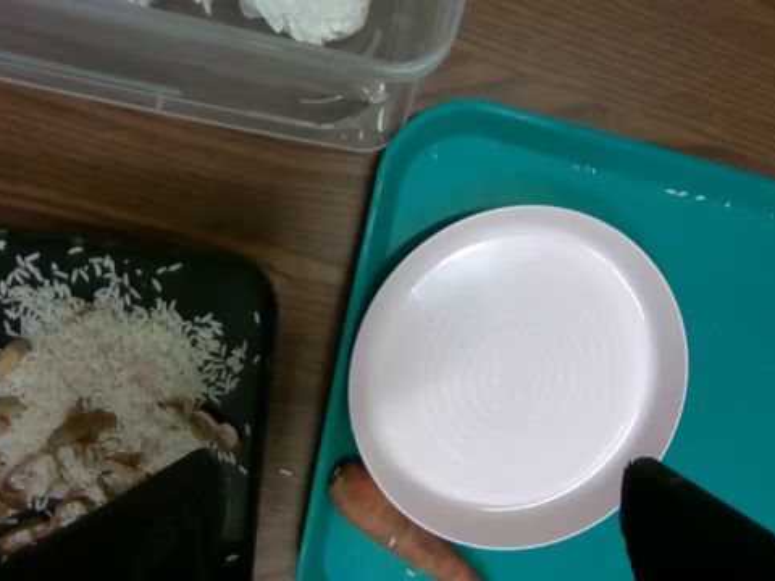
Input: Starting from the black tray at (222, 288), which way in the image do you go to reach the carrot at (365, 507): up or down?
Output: down
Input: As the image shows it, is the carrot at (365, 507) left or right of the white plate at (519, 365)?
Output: left
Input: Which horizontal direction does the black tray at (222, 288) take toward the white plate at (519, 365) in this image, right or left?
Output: right
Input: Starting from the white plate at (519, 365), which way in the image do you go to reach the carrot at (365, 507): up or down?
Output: down
